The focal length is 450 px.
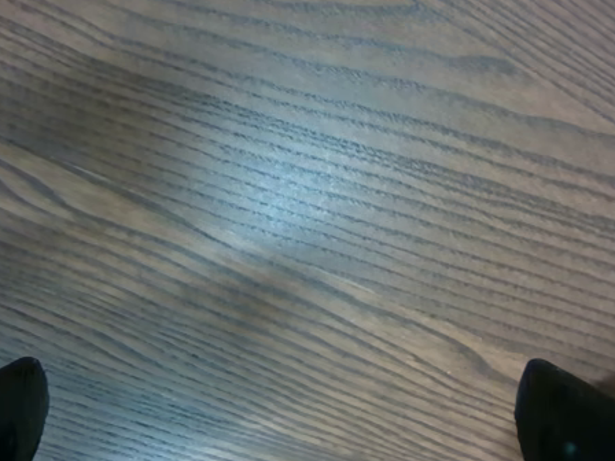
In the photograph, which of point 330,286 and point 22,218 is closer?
point 22,218

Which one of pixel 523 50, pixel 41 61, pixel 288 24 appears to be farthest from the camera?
pixel 523 50

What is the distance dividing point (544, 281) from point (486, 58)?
109 millimetres

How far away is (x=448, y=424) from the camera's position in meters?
0.216

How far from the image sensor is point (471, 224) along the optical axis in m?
0.209

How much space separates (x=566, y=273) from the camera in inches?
8.87

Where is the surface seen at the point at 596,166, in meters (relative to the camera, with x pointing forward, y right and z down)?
(0.224, 0.140, -0.031)

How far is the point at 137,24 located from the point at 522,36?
6.58 inches

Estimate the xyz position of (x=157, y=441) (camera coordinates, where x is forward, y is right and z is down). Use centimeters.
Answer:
(18.0, -6.2, 8.7)

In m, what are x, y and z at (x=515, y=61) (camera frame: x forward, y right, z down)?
(0.207, 0.094, -0.077)

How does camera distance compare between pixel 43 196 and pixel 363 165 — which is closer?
pixel 43 196

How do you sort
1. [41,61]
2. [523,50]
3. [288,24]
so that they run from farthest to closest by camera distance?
[523,50] → [288,24] → [41,61]

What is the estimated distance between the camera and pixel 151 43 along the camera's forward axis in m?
0.165

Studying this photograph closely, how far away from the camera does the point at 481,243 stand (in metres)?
0.211

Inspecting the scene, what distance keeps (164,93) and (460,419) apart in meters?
0.198

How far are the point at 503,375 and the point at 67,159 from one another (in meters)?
0.216

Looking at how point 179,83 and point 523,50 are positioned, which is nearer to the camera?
point 179,83

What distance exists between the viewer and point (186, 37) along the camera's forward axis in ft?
0.552

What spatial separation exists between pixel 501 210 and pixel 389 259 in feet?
0.196

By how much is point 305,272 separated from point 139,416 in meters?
0.090

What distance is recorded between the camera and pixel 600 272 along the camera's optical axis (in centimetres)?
23.1

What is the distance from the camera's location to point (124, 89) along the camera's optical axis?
16.4 centimetres

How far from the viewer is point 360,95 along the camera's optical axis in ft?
0.620
